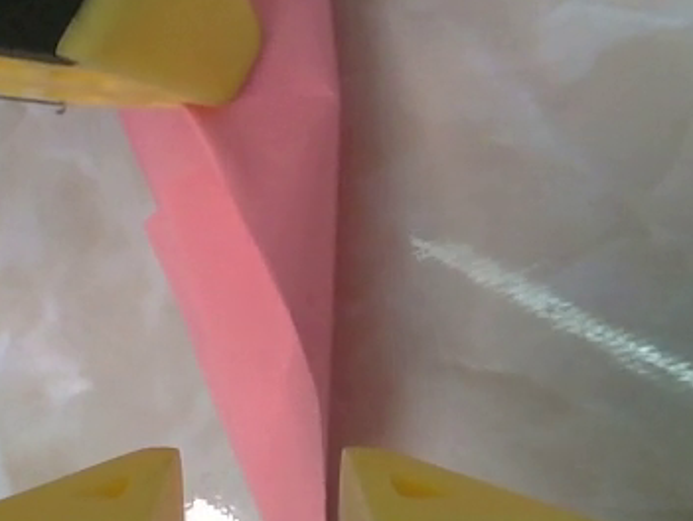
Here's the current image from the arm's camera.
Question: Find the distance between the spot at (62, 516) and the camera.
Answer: approx. 7.2 cm

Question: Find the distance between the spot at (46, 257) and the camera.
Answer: approx. 18.9 cm

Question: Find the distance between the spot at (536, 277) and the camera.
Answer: approx. 13.5 cm

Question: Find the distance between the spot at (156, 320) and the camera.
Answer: approx. 17.0 cm

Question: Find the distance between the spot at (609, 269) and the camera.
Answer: approx. 13.0 cm

